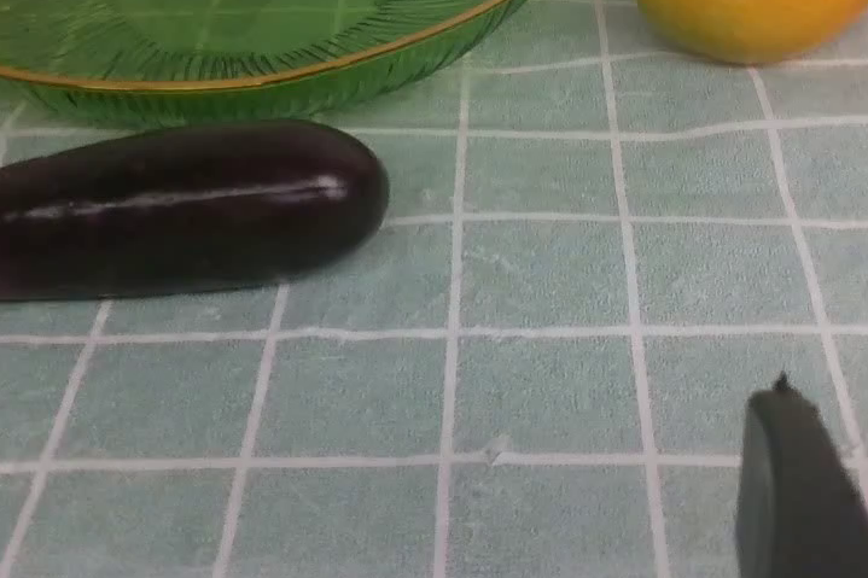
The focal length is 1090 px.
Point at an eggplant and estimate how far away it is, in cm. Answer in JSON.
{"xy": [220, 206], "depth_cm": 28.0}
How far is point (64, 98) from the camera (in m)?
0.32
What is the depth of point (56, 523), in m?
0.25
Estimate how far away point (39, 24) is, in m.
0.40
